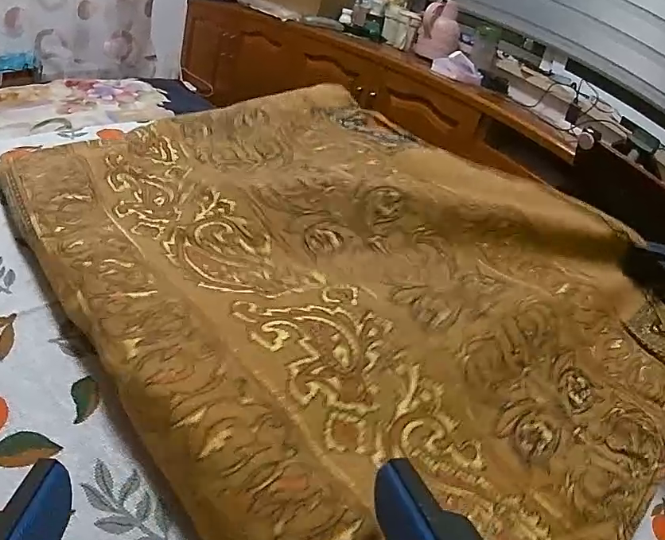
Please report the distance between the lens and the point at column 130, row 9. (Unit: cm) 174 cm
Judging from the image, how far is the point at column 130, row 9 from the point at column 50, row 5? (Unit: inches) 14 in
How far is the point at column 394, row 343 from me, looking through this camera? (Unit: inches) 7 in
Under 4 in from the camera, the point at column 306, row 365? no
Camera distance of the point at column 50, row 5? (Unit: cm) 151 cm
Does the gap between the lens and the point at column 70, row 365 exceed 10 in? no
